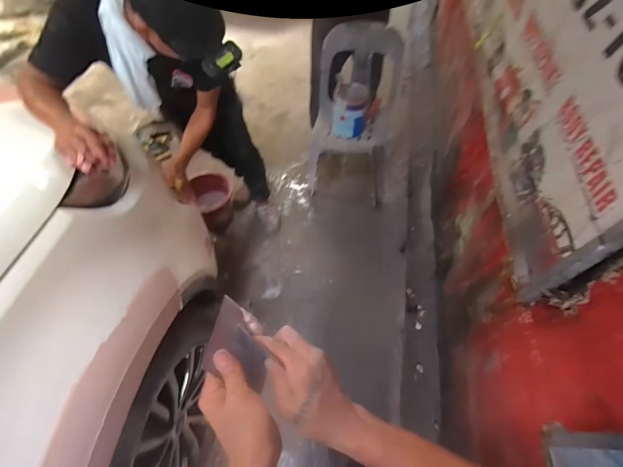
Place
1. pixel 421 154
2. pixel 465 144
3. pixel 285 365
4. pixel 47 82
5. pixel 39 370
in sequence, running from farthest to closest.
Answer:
pixel 421 154
pixel 465 144
pixel 47 82
pixel 39 370
pixel 285 365

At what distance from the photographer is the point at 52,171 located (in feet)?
2.36

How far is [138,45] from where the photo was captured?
0.82 metres

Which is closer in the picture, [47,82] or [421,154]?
[47,82]

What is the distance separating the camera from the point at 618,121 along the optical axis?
572 mm

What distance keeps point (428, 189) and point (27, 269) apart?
197.4 centimetres

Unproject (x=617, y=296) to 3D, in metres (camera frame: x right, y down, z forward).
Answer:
(0.630, 0.131, 0.648)

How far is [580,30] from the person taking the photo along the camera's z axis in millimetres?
690

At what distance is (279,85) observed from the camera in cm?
229.6

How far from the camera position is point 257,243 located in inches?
65.83

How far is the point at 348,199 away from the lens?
1.82 m

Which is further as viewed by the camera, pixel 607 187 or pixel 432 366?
pixel 432 366

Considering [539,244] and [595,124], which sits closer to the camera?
[595,124]

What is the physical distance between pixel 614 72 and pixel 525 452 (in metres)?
0.96

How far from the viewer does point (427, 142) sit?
7.467 feet

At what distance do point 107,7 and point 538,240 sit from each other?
3.836ft

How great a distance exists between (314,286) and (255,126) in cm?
121.9

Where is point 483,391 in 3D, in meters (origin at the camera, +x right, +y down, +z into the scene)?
(0.618, 0.570, 1.134)

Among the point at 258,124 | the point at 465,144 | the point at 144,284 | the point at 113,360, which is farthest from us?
the point at 258,124

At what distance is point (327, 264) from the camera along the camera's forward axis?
1644 mm

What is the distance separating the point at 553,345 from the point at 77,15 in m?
1.44

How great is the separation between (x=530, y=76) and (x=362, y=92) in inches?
27.19

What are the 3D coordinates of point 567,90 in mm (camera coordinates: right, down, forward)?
(584, -327, 718)
